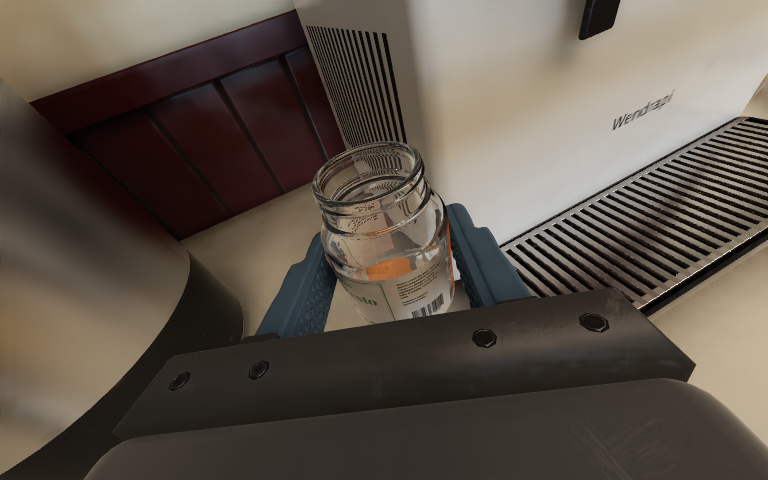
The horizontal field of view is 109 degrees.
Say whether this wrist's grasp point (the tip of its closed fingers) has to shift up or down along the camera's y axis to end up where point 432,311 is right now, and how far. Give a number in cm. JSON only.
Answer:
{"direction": "down", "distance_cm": 3.9}

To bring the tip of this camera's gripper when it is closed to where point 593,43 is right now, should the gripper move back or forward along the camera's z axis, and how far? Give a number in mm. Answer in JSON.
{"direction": "forward", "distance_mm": 23}

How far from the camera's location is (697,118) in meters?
0.281

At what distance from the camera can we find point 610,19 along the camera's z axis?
0.150 meters

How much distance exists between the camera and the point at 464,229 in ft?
0.384

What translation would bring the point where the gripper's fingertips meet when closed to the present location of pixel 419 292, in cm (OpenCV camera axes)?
(1.2, 2.7, -3.1)

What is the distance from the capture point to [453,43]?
14.1cm

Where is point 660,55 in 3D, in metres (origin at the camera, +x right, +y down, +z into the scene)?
(0.206, -0.138, 0.207)

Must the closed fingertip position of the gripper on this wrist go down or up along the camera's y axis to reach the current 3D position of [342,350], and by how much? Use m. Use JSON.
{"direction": "down", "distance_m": 0.029}

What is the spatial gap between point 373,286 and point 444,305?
0.152 ft

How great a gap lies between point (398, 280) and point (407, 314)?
0.087ft

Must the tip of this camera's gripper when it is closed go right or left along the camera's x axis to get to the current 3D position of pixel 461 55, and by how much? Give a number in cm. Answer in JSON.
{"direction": "right", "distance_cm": 3.7}

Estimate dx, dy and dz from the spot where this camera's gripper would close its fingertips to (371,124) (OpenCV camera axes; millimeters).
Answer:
(-15, -108, 116)

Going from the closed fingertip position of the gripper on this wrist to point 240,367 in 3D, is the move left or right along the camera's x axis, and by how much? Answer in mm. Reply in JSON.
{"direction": "left", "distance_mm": 37}

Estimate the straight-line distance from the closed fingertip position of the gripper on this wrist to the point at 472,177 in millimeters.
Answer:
88

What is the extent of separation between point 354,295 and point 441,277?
4.1 cm

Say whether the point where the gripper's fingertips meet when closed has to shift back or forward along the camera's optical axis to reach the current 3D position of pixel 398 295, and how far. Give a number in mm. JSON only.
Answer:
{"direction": "back", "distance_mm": 34}

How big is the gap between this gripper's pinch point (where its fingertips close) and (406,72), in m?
0.094

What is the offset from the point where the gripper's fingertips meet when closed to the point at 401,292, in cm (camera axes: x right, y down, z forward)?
(0.4, 2.6, -3.5)

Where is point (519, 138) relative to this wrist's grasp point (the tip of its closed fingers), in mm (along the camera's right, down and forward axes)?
(93, -68, 45)
